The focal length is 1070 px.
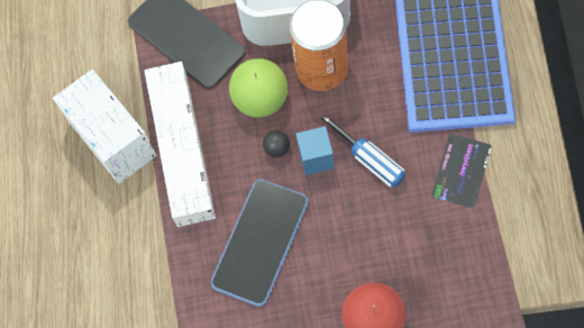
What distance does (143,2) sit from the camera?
1406 mm

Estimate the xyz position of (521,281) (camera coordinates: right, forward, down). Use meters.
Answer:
(0.269, 1.249, 0.138)

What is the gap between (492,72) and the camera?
4.365ft

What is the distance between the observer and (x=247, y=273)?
1.27 m

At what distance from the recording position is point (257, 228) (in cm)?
128.5

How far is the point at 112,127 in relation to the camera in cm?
126.8

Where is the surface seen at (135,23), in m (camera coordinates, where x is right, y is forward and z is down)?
(-0.202, 1.395, -0.182)

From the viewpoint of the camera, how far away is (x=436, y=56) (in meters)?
1.34

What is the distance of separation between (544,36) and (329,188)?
0.90 meters

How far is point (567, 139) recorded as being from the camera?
196.9 centimetres

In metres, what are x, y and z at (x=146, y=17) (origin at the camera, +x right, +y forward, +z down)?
(-0.188, 1.396, -0.189)

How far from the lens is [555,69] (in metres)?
2.02

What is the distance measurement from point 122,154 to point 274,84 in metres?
0.20

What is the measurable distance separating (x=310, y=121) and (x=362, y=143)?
79 mm

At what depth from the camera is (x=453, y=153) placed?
1.31m
